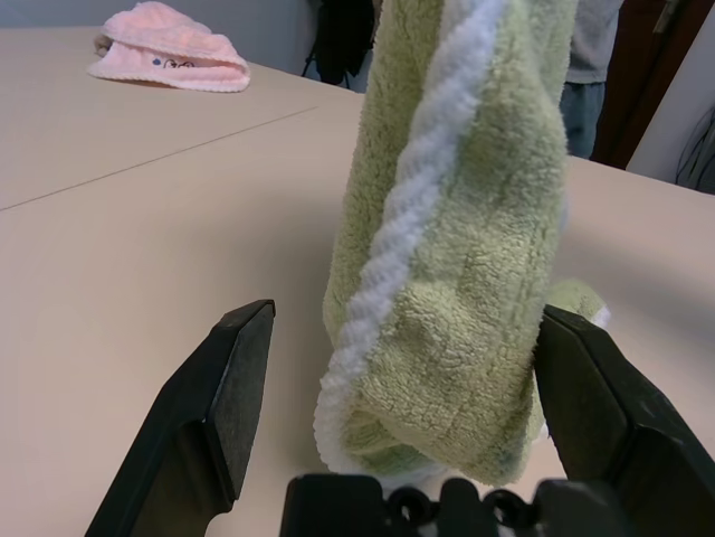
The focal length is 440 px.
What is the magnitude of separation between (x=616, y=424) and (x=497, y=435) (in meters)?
0.043

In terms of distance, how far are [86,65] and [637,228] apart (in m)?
0.804

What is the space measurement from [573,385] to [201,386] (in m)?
0.075

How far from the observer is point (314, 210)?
38.7cm

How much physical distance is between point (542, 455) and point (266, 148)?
412 millimetres

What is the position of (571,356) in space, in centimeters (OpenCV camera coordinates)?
(4.6, 1.8, 9.5)

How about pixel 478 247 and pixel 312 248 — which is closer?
pixel 478 247

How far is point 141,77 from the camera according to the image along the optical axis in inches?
25.05

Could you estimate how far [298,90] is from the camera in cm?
74.6

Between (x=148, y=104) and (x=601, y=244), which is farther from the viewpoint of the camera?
(x=148, y=104)

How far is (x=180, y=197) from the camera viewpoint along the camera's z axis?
0.370 metres

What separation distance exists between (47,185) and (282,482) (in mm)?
322

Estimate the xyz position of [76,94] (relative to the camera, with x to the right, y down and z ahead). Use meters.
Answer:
(-0.363, -0.226, 0.554)

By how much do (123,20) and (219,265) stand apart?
0.621 meters

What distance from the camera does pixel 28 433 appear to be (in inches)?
7.15

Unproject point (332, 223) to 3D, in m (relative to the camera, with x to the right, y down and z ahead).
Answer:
(-0.023, -0.041, 0.374)

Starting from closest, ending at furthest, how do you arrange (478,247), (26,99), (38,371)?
(478,247)
(38,371)
(26,99)

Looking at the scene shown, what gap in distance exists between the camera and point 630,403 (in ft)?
0.248

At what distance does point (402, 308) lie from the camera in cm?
10.6

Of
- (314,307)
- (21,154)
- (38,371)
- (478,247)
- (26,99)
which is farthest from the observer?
(26,99)

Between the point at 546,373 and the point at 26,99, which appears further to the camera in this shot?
the point at 26,99

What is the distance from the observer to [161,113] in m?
0.540

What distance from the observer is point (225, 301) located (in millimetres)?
269
